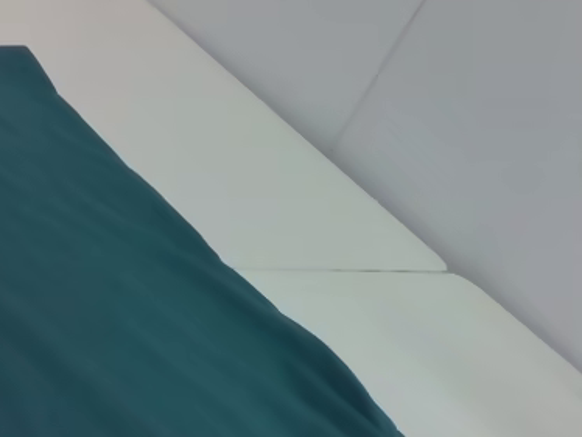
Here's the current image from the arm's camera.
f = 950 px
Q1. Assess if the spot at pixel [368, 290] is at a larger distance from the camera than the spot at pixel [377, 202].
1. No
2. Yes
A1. 1. No

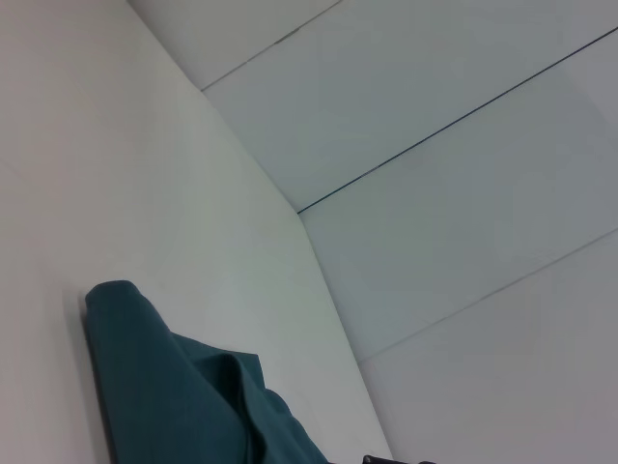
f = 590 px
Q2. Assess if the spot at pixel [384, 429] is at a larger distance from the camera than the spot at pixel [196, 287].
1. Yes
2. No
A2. 1. Yes

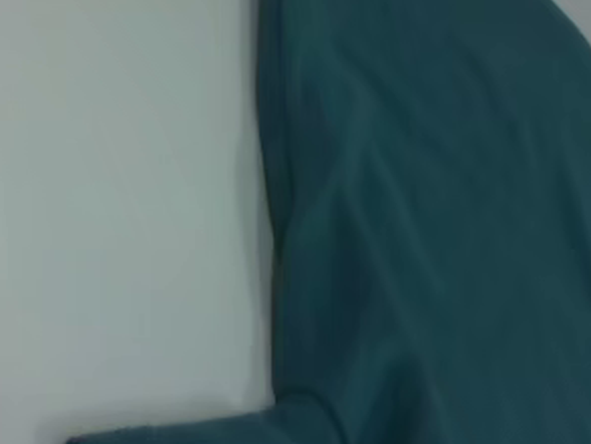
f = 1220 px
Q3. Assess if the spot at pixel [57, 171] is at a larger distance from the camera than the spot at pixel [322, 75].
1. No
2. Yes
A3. 1. No

